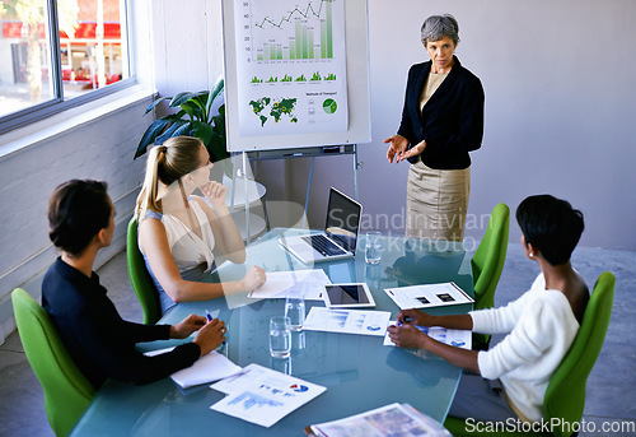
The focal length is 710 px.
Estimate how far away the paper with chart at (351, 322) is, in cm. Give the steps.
Opposite edges: (305, 318), (389, 323)
True span ~ 28.0 cm
Apparent span = sqrt((389 - 305)**2 + (323 - 318)**2) = 84 px
Distance from the camera = focal length * true span / apparent span = 710 * 28.0 / 84 = 236.7 cm
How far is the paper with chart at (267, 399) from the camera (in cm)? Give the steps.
Opposite edges: (210, 407), (326, 388)
True span ~ 31.5 cm
Apparent span = sqrt((326 - 210)**2 + (407 - 388)**2) = 118 px
Distance from the camera = focal length * true span / apparent span = 710 * 31.5 / 118 = 189.5 cm
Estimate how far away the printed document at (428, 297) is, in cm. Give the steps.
Opposite edges: (384, 290), (474, 301)
True span ~ 32.9 cm
Apparent span = sqrt((474 - 384)**2 + (301 - 290)**2) = 91 px
Distance from the camera = focal length * true span / apparent span = 710 * 32.9 / 91 = 256.7 cm
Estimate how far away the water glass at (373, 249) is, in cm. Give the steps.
Opposite edges: (373, 230), (373, 264)
True span ~ 13.9 cm
Apparent span = 264 - 230 = 34 px
Distance from the camera = focal length * true span / apparent span = 710 * 13.9 / 34 = 290.3 cm
